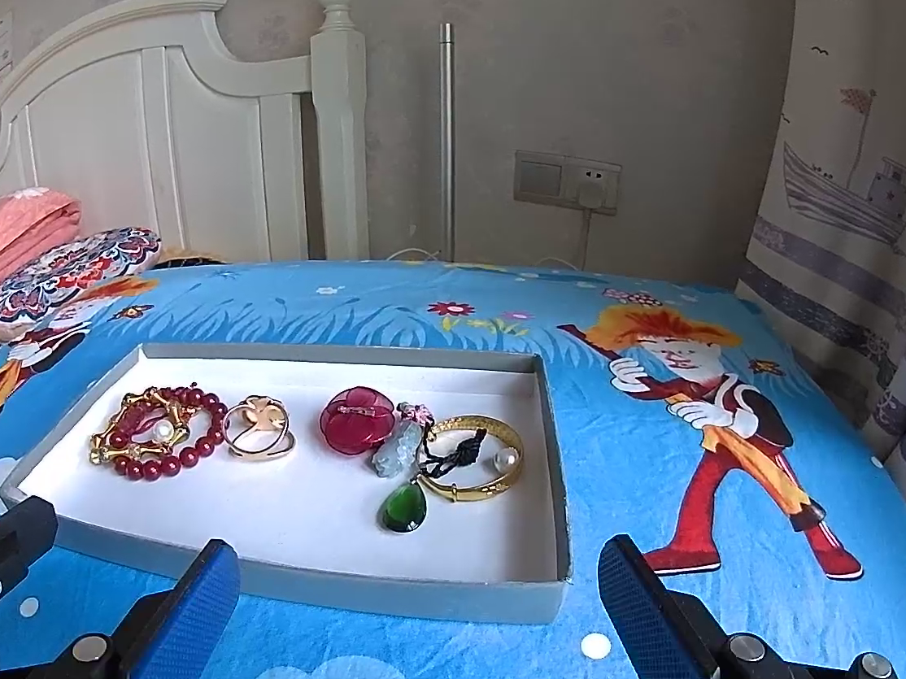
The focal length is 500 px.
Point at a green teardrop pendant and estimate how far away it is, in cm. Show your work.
Pixel: (406, 506)
Edges: (386, 528), (423, 491)
Size in the image = sqrt((423 - 386)^2 + (528 - 491)^2) = 52 px
True size: about 2.6 cm
Distance = focal length * true size / size in the image = 500 * 2.6 / 52 = 25.0 cm
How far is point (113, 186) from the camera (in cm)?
95.3
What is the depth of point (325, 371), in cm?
32.5
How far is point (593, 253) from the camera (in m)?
0.79
